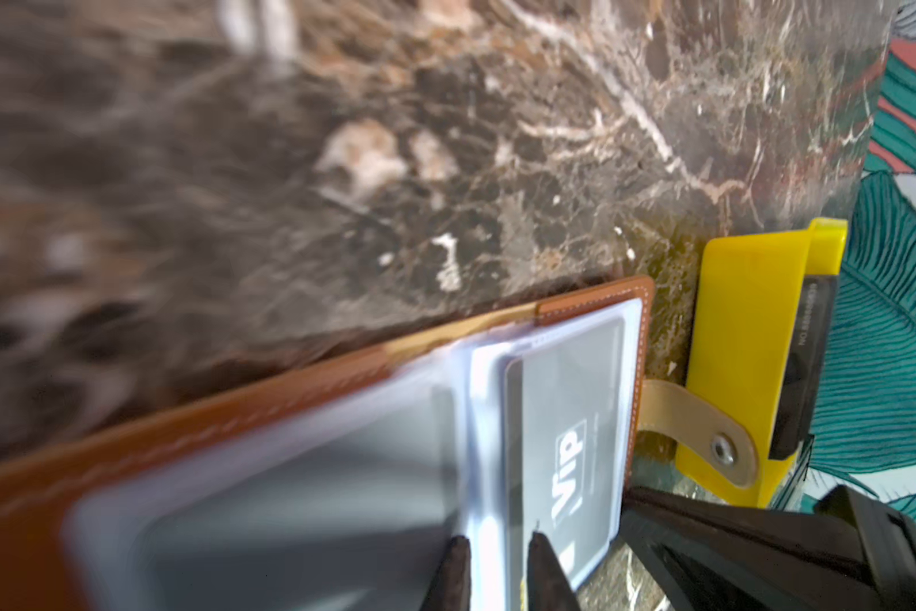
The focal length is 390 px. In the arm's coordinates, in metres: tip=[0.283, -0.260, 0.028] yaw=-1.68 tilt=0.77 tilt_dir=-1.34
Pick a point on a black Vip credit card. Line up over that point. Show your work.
Black Vip credit card: at (561, 452)
Where the gripper would land: (477, 545)
Error right in the image ≈ 0.031 m
Error up in the image ≈ 0.013 m
Image right, in the arm's axes = (cos(yaw), sin(yaw)) = (cos(-1.68), sin(-1.68)) = (-0.109, -0.994)
Image up, in the arm's axes = (-sin(yaw), cos(yaw)) = (0.994, -0.109)
Move = error right * image right + error up * image up = 0.031 * (-0.109, -0.994) + 0.013 * (0.994, -0.109) = (0.010, -0.032) m
New position = tip + move = (0.283, -0.260) + (0.010, -0.032) = (0.293, -0.292) m
Distance to move = sqrt(0.010^2 + (-0.032)^2) = 0.034 m
Already lined up (within 0.02 m)? 0.034 >= 0.02, so no
